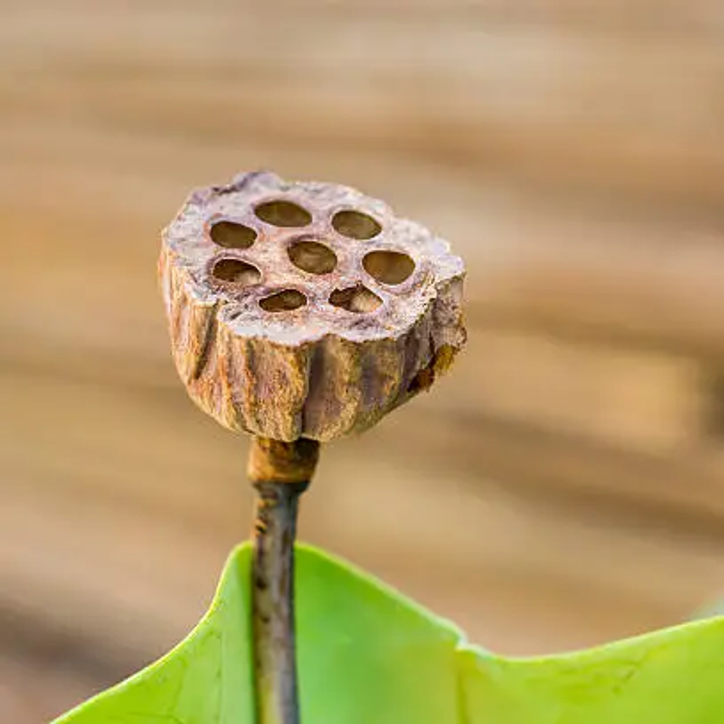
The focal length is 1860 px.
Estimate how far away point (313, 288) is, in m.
0.39
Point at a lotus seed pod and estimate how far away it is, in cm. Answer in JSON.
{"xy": [306, 307], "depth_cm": 38.6}
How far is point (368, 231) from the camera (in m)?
0.41
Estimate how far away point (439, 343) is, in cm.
39.3
